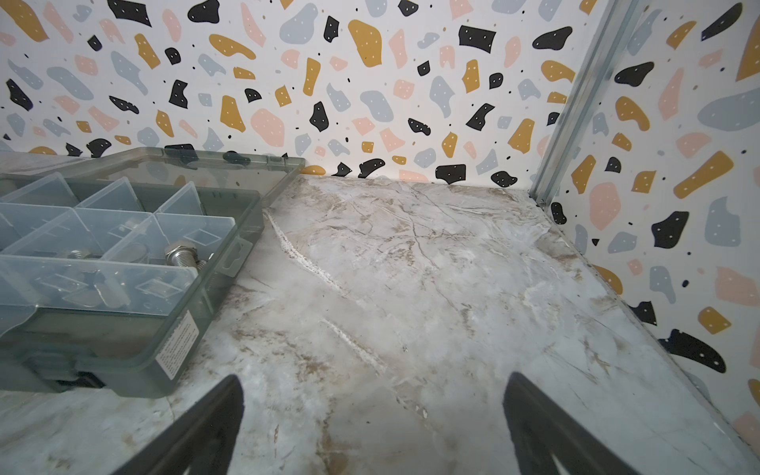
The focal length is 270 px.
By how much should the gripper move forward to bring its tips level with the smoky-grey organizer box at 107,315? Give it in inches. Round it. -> Roughly 4 inches
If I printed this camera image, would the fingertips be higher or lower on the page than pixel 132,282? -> Lower
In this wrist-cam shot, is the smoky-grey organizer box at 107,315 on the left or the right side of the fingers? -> Left
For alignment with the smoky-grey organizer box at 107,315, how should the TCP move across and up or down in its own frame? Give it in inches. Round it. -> Left: 9 inches; down: 3 inches
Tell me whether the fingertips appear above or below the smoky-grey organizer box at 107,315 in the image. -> Below
